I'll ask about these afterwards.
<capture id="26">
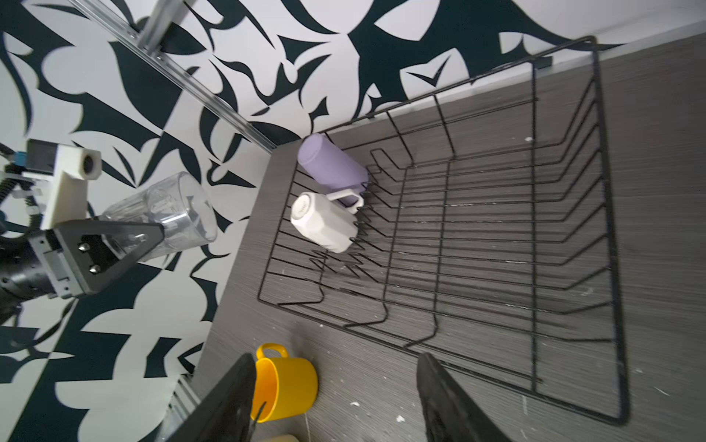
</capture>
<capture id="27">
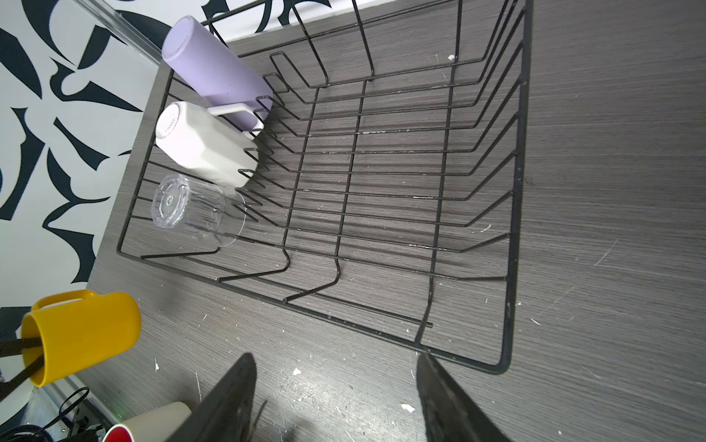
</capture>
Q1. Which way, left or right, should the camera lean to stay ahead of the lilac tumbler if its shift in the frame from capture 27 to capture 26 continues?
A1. Right

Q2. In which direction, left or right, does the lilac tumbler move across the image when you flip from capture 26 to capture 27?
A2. Left

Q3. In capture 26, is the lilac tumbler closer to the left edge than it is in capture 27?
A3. No

